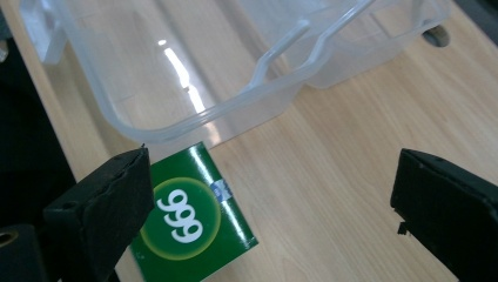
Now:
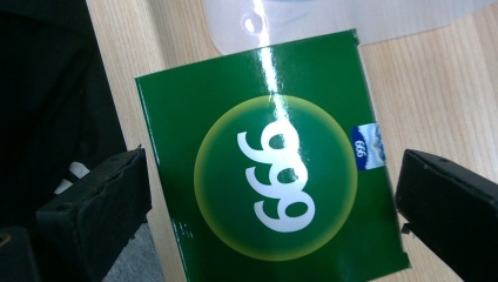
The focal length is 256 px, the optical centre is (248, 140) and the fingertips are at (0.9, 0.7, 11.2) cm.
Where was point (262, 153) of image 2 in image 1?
[170, 206]
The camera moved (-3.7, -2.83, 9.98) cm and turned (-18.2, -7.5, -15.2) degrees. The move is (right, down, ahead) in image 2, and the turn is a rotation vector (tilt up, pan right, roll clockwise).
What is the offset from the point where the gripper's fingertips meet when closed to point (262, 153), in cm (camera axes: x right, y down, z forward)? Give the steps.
Match in image 1: (170, 206)
Lens distortion: small
With the camera's turn undone = (170, 206) rotated by (18.2, 7.5, 15.2) degrees = (203, 106)
Disparity in x = 203 - 262 = -59 px
Pixels from centre = 203 - 248 = -45 px
Depth = (focal length · move right - pixels from centre · move ahead) / disparity = (256 · (-3.7) - (-45) · 9.98) / (-59) = (-947.2 - (-449.1)) / (-59) = -498.1 / (-59) = 8.4 cm
Right of the camera = (x - centre x) · depth / focal length = (262 - 248) · 8.4 / 256 = 0.5 cm
Down from the camera = (y - centre y) · depth / focal length = (153 - 140) · 8.4 / 256 = 0.4 cm
Offset = (right, down, depth) - fingertips = (0.5, 0.4, 8.4) - (0.9, 0.7, 11.2) = (-0.4, -0.3, -2.8) cm
Between the fingers? maybe
